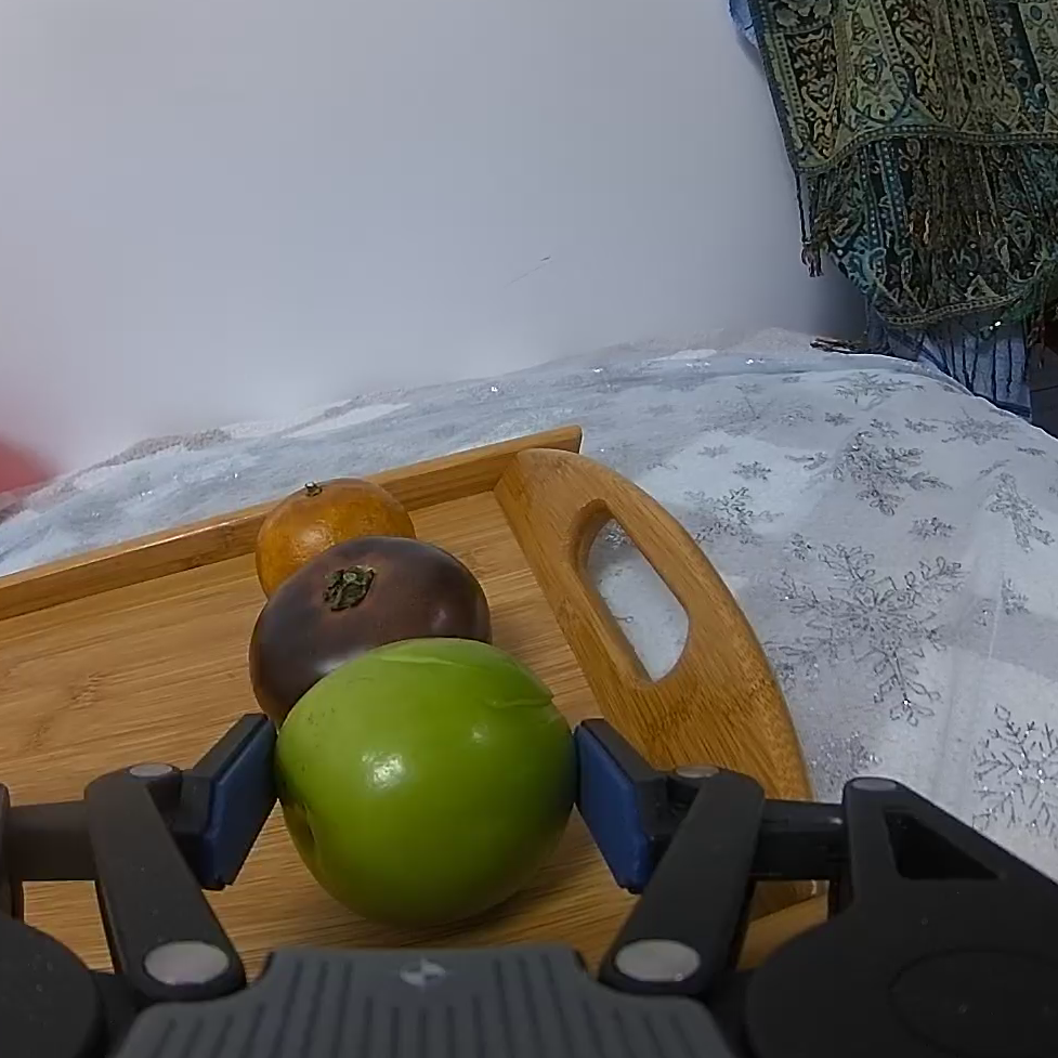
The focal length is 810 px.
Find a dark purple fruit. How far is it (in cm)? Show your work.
Pixel: (364, 605)
Edges: (248, 658), (469, 571)
Size in pixels = √((469 - 248)² + (658 - 571)²) = 238 px
Actual size ≈ 6.3 cm
Depth = focal length × actual size / size in pixels = 810 × 6.3 / 238 = 21.4 cm
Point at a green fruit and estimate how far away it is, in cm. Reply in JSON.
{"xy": [423, 779], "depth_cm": 11.2}
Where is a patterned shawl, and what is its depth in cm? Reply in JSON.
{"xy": [966, 64], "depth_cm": 45.0}
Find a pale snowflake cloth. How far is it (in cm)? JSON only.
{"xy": [977, 605], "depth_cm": 21.6}
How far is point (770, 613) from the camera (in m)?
0.24
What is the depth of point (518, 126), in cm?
57.9
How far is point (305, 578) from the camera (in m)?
0.21
